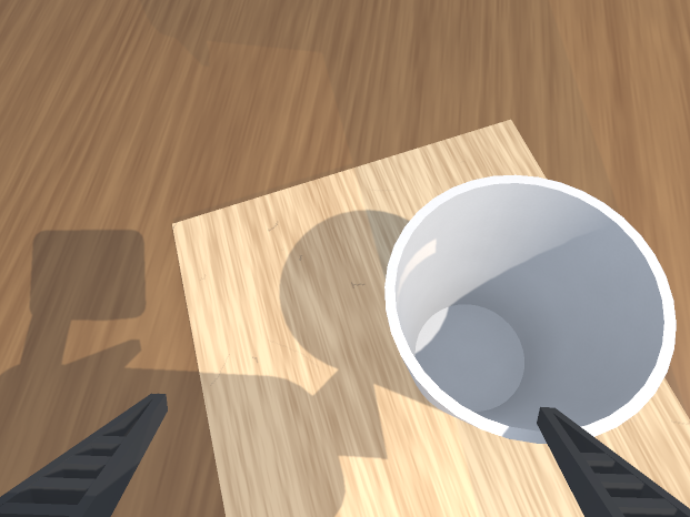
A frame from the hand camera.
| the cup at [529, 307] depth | 0.194 m |
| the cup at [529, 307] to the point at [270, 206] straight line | 0.143 m |
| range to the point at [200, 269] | 0.241 m |
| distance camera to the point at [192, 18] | 0.322 m |
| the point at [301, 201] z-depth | 0.253 m |
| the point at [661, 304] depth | 0.125 m |
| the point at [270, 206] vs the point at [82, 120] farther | the point at [82, 120] |
